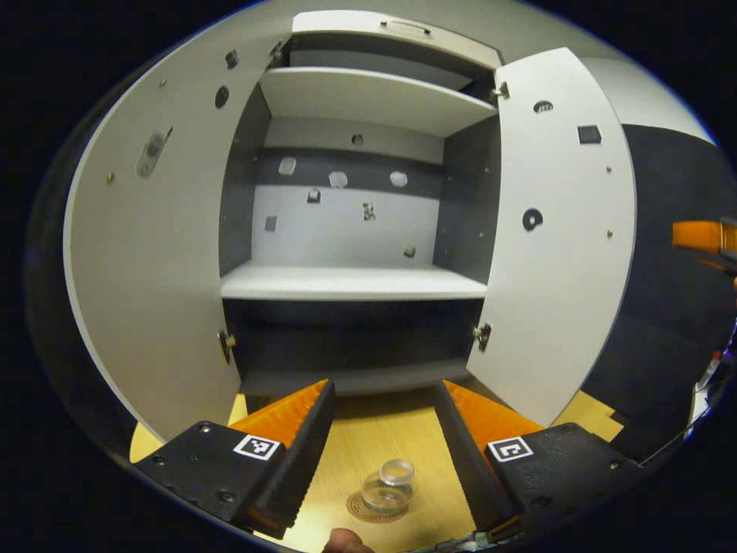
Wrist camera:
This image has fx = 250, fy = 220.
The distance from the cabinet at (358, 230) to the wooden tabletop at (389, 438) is 0.54m.
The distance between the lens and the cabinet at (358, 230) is 0.61m.
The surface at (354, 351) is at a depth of 0.48m.
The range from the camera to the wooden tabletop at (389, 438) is 0.37m.
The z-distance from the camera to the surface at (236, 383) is 0.32m.
